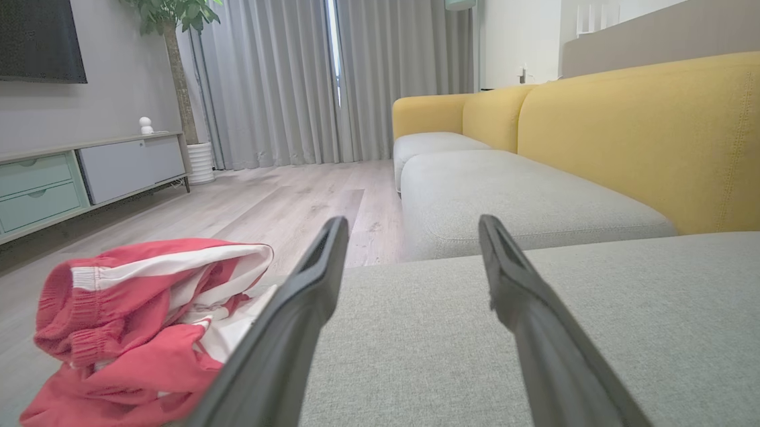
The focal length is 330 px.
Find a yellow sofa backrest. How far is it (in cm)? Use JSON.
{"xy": [705, 133], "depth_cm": 66.2}
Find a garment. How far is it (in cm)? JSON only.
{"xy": [150, 307], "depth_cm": 25.4}
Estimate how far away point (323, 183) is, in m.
2.722
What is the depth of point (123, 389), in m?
0.224
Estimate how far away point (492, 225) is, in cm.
9.3
